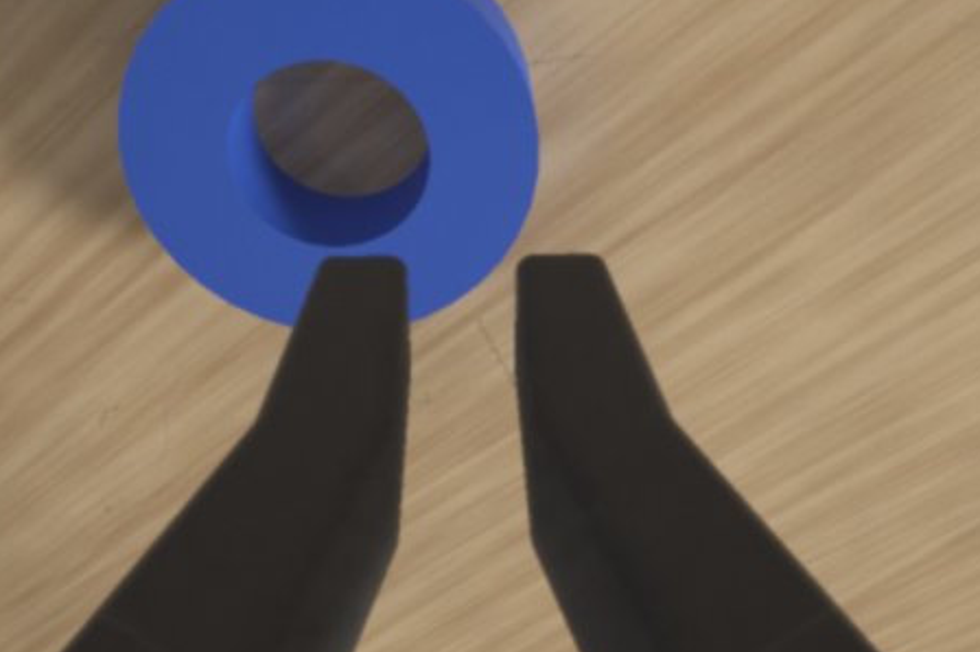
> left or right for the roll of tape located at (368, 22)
Left
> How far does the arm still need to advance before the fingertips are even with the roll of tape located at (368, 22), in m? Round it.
0.05 m
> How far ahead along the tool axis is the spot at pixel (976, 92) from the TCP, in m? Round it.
0.06 m
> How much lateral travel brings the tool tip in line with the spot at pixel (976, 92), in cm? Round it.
Right 9 cm
